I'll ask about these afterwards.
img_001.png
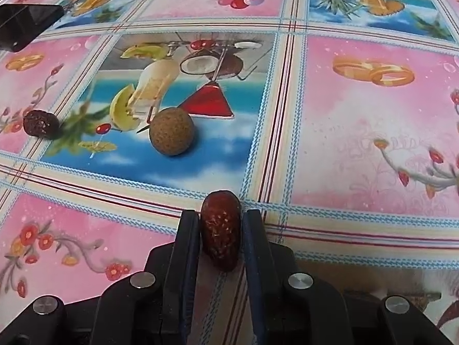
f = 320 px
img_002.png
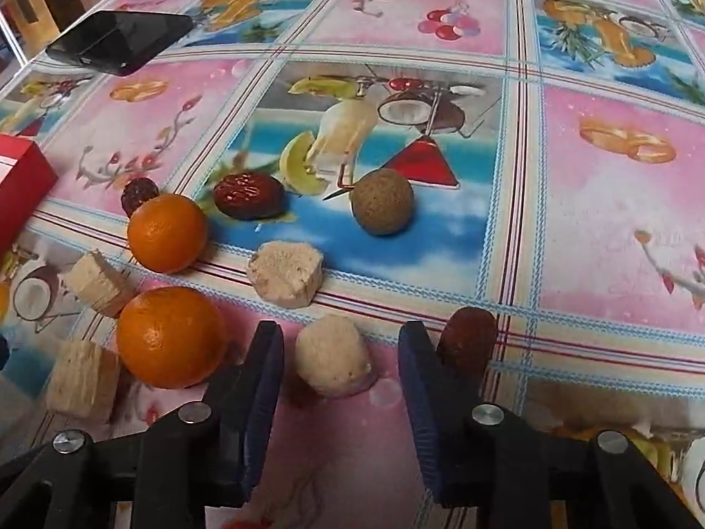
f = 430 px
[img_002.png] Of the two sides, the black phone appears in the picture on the left.
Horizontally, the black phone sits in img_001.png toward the left.
